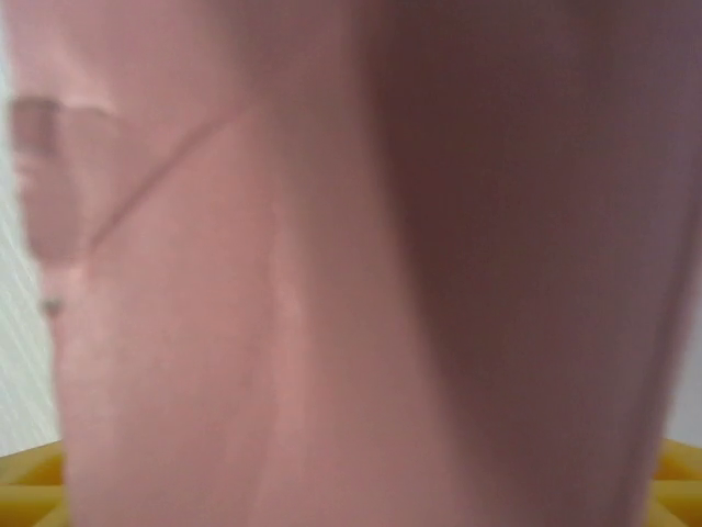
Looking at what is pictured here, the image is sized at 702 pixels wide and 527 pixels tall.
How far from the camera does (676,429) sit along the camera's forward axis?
139 mm

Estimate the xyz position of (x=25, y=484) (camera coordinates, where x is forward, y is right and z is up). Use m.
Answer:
(0.062, -0.048, -0.032)

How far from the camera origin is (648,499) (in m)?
0.060

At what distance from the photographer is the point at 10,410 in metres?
0.139

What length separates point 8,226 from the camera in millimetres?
127

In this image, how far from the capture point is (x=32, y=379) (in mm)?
137

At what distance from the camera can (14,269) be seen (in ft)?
0.426

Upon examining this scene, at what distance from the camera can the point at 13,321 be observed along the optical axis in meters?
0.132

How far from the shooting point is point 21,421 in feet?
0.459

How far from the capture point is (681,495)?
59 millimetres
